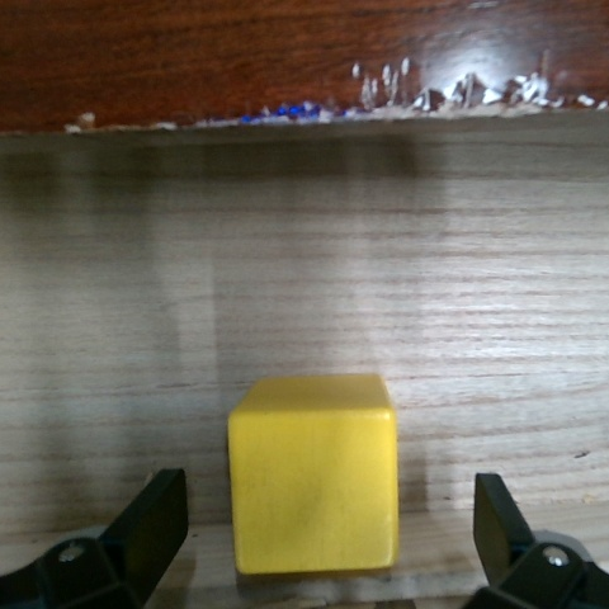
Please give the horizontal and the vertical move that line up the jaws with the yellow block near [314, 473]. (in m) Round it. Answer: Left by 0.01 m, up by 0.01 m.
